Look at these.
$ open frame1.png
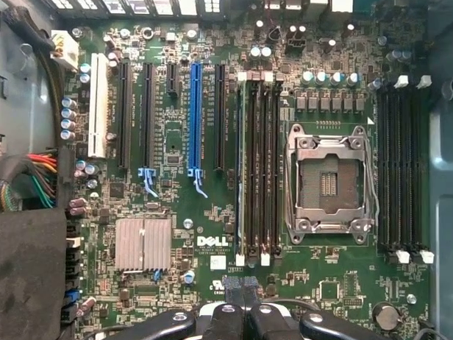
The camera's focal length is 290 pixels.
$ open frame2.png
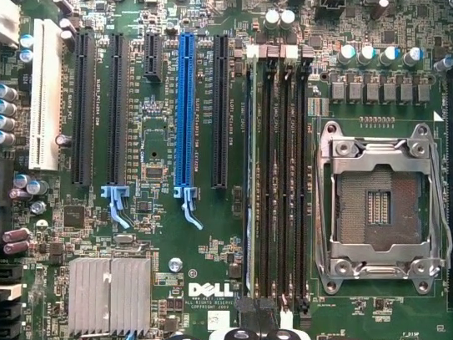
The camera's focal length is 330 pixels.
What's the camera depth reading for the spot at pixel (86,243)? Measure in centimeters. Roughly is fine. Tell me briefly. Approximately 20 centimeters.
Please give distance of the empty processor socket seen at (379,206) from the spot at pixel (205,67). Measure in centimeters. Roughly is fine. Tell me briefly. approx 14 centimeters
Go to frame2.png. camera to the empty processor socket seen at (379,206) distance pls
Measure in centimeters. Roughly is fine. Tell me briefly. Roughly 19 centimeters.
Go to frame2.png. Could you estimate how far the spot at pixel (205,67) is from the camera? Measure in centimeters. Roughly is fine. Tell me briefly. Roughly 20 centimeters.
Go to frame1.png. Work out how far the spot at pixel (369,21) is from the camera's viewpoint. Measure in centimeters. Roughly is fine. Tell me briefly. 26 centimeters or so.
